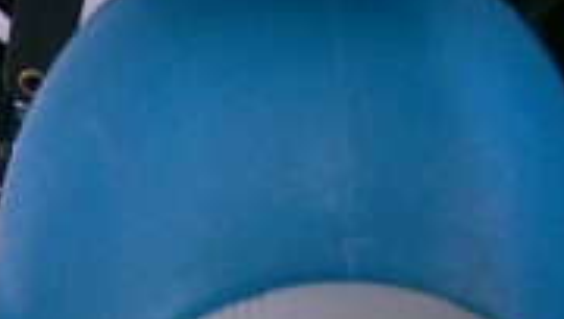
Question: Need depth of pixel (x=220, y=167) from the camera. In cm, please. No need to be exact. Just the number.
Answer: 8

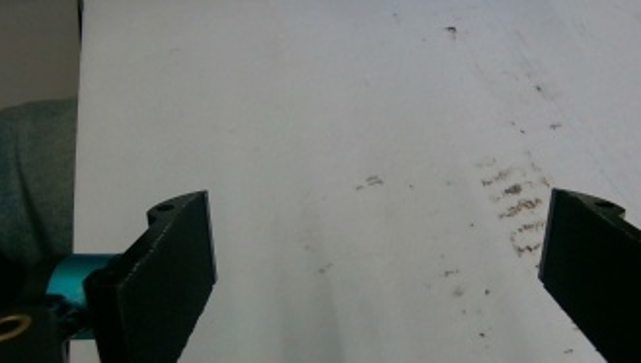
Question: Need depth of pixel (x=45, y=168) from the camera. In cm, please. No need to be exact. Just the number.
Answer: 37

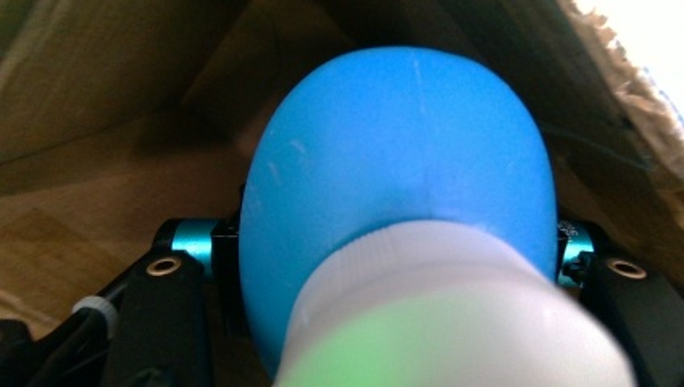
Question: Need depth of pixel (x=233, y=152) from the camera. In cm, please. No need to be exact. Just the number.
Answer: 19

